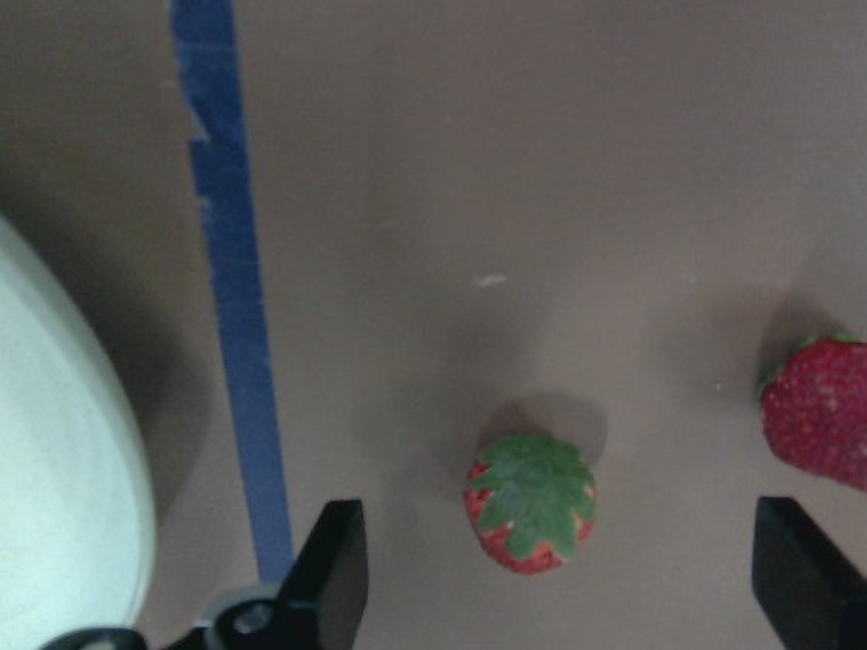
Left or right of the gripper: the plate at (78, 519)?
left

